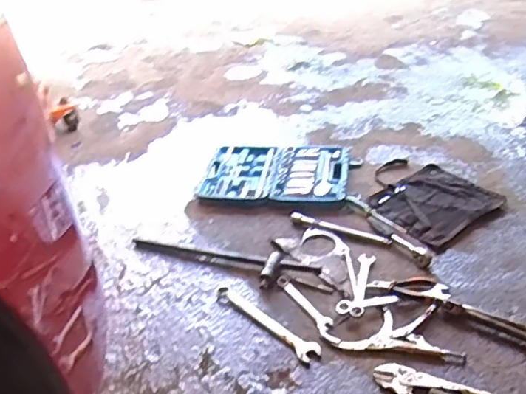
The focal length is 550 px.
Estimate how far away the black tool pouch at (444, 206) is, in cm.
139.7
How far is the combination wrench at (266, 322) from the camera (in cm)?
106.7
